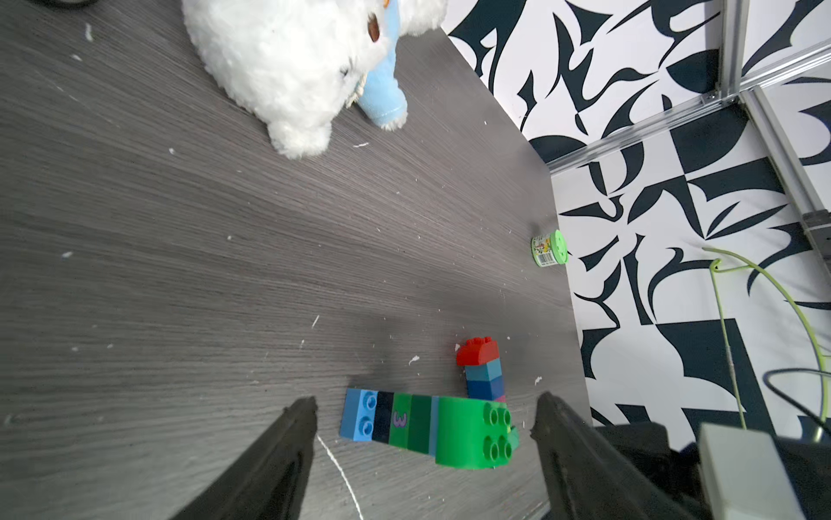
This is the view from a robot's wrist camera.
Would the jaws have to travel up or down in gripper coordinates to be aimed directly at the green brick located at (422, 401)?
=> down
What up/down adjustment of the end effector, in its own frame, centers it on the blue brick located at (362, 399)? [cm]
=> down 10.0 cm
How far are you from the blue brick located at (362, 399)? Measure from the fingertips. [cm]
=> 13.7 cm
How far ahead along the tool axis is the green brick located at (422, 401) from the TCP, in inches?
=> 2.4 in
